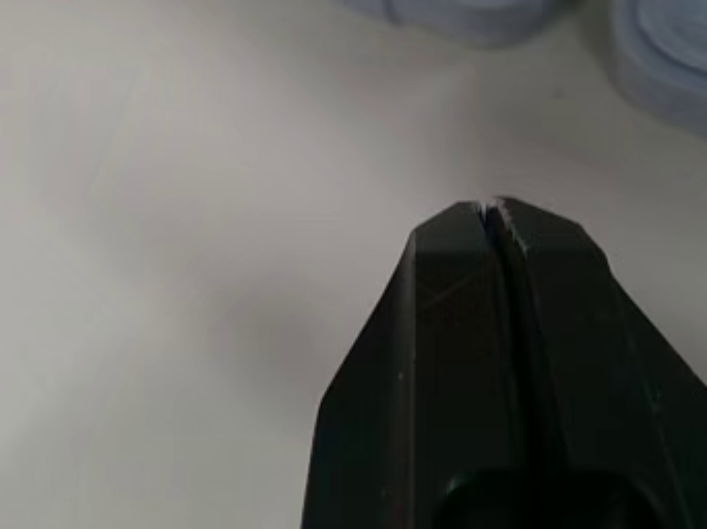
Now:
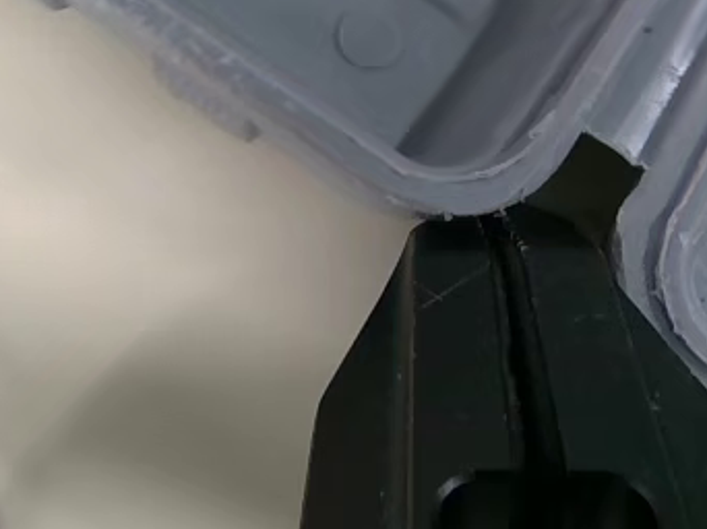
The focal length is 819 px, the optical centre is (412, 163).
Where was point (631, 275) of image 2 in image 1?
moved
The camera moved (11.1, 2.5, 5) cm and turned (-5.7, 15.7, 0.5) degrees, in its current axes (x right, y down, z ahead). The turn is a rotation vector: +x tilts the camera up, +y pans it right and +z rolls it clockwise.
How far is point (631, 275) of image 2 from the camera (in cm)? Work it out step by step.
Same point in image 1: it moved, so can't triangulate
Depth: about 8.0 cm
